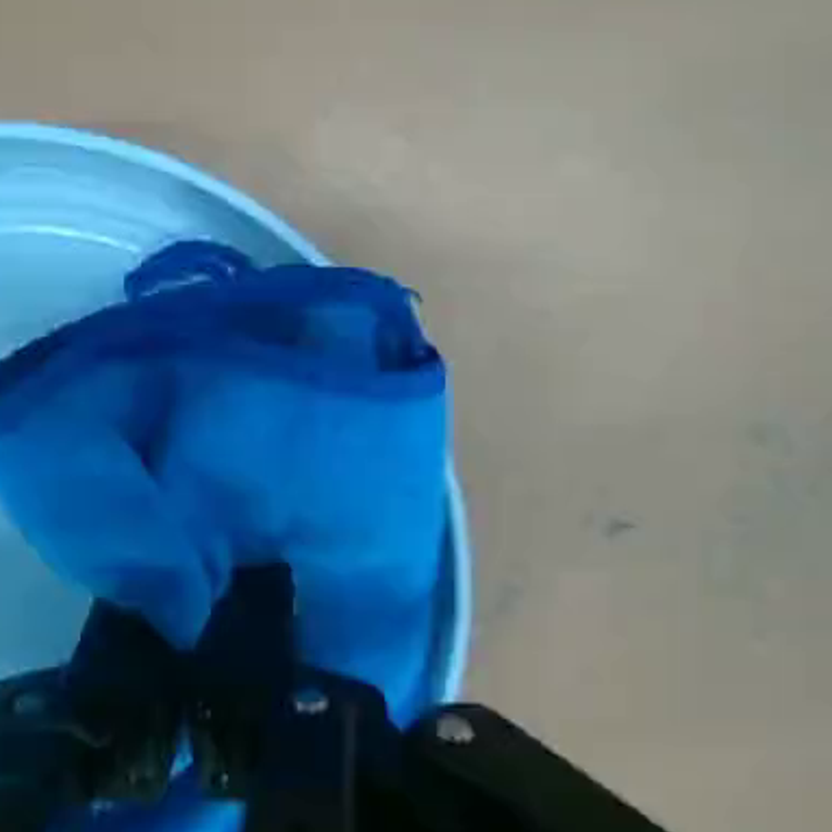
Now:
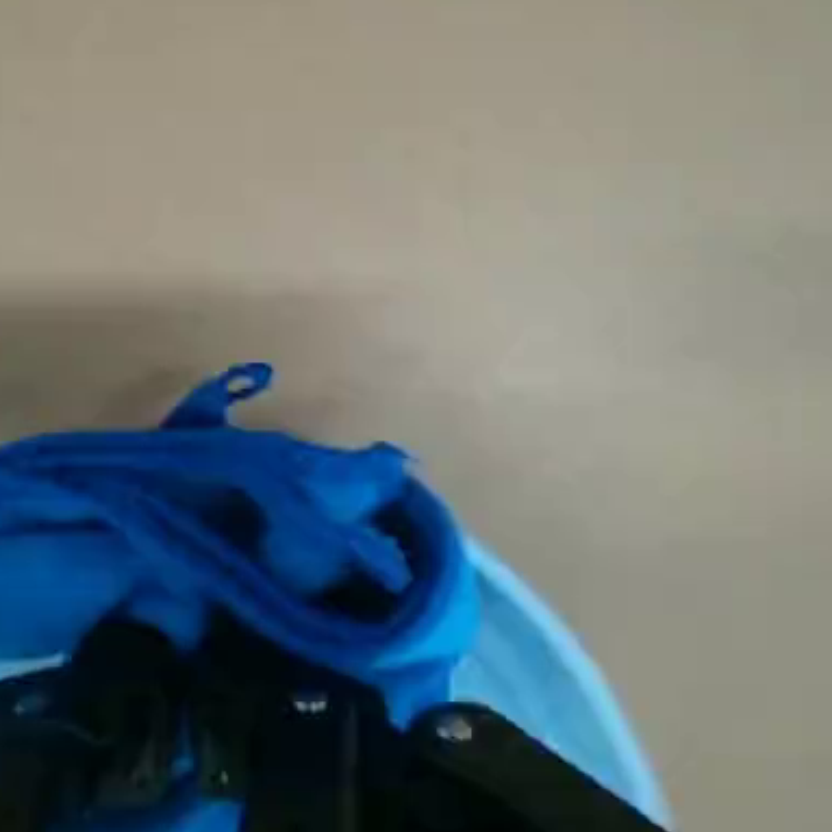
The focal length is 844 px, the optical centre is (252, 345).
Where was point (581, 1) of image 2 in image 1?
out of view
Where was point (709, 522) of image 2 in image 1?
[487, 169]
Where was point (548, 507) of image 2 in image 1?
[334, 174]
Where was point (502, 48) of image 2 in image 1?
out of view
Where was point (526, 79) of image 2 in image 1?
out of view
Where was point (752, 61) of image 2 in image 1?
out of view
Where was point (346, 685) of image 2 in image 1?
on the gripper
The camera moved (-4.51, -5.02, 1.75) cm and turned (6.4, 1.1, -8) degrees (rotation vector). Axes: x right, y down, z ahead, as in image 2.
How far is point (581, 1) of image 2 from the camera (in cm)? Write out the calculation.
Same point in image 1: out of view, so can't triangulate
Depth ≈ 18.4 cm
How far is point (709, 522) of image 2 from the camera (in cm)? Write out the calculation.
Same point in image 1: (487, 169)
Lens distortion: small
With the camera's turn undone = (487, 169) rotated by (-6.4, -1.1, 8) degrees = (482, 298)
Shift in x = 482 - 709 = -227 px
Pixels from centre = 482 - 252 = 230 px
Depth = (focal length * move right - pixels from centre * move ahead) / shift = (844 * (-4.51) - 230 * 1.75) / (-227) = (-3806.44 - 402.5) / (-227) = -4208.94 / (-227) = 18.5 cm
